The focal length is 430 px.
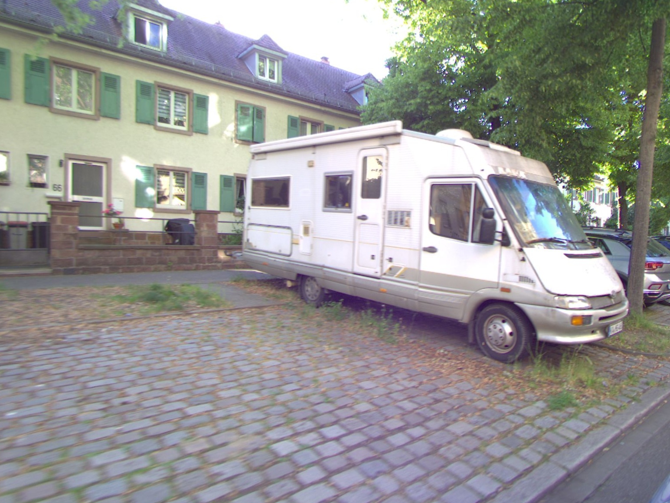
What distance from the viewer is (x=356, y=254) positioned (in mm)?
6576

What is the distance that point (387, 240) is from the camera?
6.07 m

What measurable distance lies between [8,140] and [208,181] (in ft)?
19.2

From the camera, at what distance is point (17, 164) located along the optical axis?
41.7 feet

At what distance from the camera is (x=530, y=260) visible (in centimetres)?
465

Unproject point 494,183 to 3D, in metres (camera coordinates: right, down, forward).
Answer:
(1.88, -0.77, 4.98)

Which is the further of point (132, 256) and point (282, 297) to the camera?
point (132, 256)

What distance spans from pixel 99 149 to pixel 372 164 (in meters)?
11.1

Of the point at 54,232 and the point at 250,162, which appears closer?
the point at 250,162

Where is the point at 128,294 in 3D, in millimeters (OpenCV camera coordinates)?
(-3388, 674, 7229)

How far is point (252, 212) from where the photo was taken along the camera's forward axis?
894 cm

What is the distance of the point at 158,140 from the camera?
15059mm

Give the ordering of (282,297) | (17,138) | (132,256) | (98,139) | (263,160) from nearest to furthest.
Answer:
1. (282,297)
2. (263,160)
3. (132,256)
4. (17,138)
5. (98,139)

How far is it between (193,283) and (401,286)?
15.0 ft

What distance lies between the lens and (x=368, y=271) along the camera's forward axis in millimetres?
6343

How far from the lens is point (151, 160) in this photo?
14946 millimetres

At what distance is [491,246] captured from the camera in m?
4.92

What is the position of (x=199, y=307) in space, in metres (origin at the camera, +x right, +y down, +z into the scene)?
(-2.14, 0.86, 6.95)

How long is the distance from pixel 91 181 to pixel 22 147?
193 cm

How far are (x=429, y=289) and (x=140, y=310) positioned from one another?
13.7ft

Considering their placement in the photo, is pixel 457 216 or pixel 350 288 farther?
pixel 457 216

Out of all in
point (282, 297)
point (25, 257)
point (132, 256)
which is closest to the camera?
point (282, 297)

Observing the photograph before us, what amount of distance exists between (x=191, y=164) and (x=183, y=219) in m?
2.29
